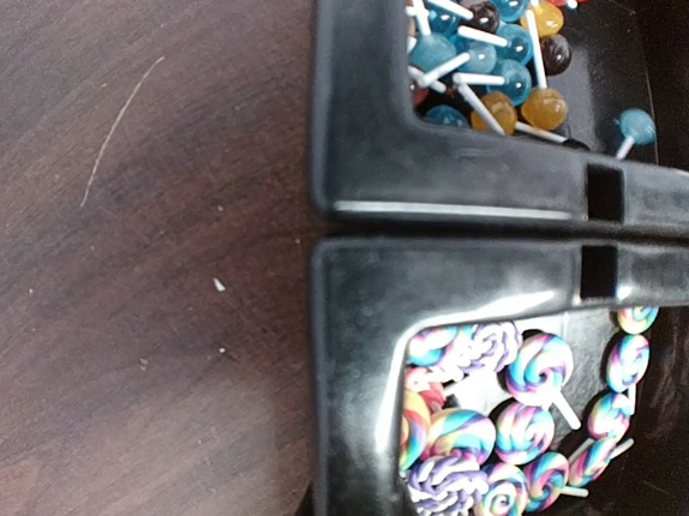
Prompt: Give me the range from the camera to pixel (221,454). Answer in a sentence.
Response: Pixel (221,454) sits 13.0 centimetres from the camera.

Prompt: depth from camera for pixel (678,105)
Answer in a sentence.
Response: Relative to the camera, pixel (678,105) sits at a depth of 12.3 centimetres.

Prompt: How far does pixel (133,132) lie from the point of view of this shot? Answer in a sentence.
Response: In camera coordinates, pixel (133,132) has a depth of 11.4 centimetres.

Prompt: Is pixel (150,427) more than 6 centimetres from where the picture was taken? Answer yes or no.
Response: yes

